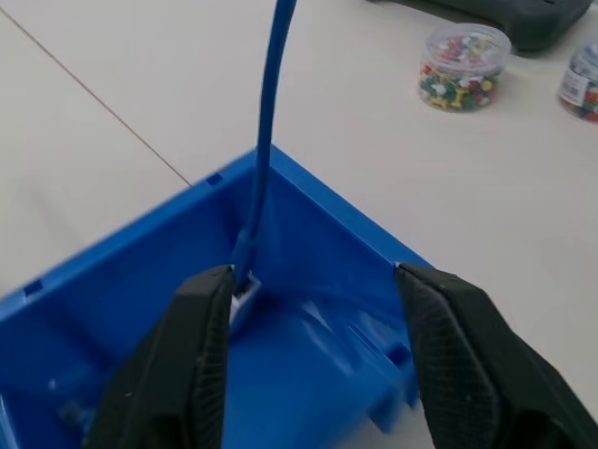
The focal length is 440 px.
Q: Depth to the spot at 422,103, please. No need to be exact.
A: 38 cm.
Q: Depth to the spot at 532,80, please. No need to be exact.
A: 39 cm.
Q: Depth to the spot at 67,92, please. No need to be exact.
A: 43 cm.
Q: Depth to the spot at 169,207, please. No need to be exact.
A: 19 cm.
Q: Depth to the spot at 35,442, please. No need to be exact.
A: 17 cm.
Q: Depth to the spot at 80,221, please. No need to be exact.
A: 32 cm.
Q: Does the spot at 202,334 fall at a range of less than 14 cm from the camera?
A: Yes.
